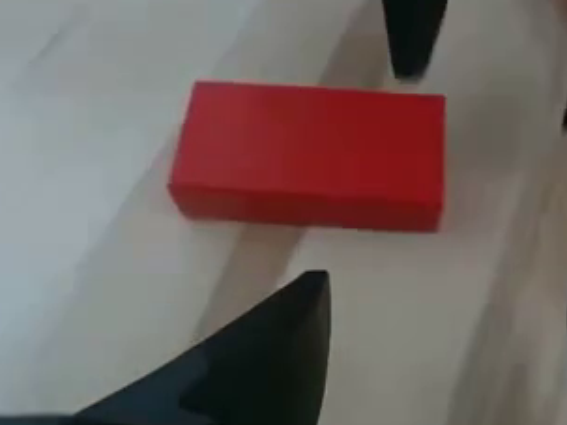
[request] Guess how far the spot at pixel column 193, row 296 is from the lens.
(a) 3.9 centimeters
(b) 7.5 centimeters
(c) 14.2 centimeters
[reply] c
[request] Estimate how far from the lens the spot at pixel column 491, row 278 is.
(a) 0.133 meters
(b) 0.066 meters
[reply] a
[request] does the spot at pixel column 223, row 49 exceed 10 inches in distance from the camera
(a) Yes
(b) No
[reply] b
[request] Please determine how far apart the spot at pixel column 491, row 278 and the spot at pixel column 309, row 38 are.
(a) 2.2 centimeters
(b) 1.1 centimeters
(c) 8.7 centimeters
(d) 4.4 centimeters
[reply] c
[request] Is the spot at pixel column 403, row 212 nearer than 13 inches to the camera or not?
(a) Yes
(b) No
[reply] a
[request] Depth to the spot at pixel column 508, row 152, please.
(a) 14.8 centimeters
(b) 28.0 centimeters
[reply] a
